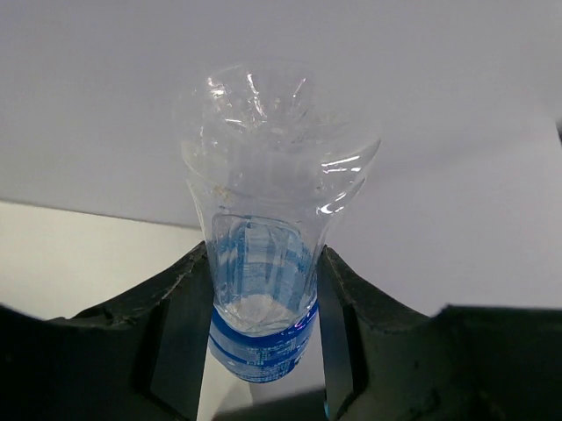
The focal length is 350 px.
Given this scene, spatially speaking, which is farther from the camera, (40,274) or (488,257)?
(488,257)

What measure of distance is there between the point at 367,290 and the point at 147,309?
5.5 centimetres

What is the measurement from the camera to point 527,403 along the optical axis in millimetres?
28

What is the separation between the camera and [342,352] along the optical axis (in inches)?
3.23

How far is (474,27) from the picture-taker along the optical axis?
1.160 feet

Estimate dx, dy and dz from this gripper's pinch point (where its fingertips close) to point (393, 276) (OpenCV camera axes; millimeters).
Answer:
(282, 138, 692)

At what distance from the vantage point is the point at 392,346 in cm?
4.7

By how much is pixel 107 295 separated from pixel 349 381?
0.439 meters

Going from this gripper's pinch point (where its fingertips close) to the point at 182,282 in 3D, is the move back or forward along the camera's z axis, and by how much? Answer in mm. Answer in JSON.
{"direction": "back", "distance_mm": 52}

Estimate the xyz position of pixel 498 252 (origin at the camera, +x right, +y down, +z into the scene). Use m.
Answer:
(0.512, 0.091, 0.806)

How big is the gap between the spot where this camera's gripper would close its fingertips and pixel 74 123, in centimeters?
21.5

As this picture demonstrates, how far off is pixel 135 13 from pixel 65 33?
0.141 feet

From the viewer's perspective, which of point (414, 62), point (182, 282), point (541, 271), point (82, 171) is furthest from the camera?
point (541, 271)

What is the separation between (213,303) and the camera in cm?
13.4

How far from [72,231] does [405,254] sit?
0.705 m

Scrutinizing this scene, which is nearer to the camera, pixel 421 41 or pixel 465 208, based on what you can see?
pixel 421 41

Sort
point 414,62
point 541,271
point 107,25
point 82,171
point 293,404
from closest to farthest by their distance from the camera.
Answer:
point 107,25
point 82,171
point 414,62
point 293,404
point 541,271

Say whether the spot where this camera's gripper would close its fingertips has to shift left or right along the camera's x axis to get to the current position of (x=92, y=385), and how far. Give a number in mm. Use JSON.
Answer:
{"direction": "left", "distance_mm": 24}

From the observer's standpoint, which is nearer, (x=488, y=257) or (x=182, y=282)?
(x=182, y=282)

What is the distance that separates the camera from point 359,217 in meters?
0.868

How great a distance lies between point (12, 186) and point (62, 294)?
0.415 ft

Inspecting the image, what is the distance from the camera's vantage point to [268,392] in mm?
841

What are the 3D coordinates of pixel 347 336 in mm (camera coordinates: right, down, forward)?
(15, 27, 76)

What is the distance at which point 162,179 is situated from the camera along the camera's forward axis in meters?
0.422

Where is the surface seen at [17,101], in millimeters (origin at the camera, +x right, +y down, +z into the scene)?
(-177, -75, 228)

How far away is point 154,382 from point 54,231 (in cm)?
38.4

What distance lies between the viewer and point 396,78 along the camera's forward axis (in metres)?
0.382
